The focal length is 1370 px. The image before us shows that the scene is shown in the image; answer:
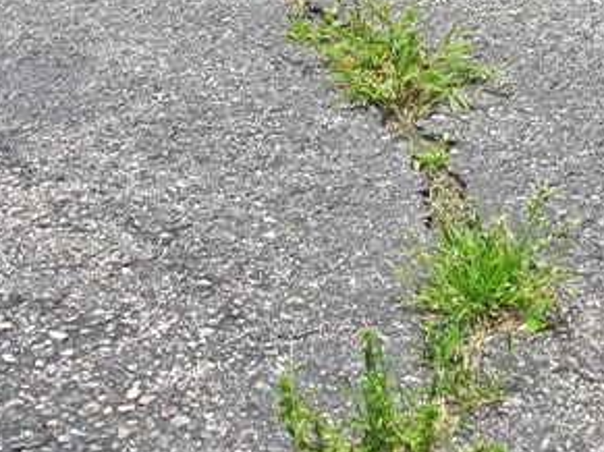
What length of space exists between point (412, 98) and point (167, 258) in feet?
2.47

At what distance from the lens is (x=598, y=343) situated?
223 centimetres

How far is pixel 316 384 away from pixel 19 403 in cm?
47

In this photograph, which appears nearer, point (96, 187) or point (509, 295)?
point (509, 295)

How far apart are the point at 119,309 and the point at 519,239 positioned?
2.38 ft

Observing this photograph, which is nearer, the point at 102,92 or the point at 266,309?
the point at 266,309

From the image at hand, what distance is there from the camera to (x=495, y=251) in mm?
2364

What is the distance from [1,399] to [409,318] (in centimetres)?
68

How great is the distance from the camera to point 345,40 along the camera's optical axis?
129 inches

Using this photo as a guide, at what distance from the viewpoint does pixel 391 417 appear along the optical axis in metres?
2.02

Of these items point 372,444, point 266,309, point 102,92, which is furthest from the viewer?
point 102,92

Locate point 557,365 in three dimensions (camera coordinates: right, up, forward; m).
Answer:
(0.41, -0.22, 2.19)

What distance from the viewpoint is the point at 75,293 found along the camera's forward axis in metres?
2.49

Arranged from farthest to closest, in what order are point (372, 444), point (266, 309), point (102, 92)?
point (102, 92) → point (266, 309) → point (372, 444)

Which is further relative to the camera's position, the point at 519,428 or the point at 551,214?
the point at 551,214

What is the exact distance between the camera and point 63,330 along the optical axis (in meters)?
2.39

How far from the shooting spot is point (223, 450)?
6.83 feet

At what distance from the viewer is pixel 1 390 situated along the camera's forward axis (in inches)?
88.6

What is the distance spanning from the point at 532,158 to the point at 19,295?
104 centimetres

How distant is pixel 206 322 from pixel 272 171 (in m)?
0.52

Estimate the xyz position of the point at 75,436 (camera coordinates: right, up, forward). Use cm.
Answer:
(-35, -32, 213)

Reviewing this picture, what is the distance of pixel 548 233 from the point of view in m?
2.51

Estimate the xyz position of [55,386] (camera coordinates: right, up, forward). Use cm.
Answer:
(-40, -26, 225)
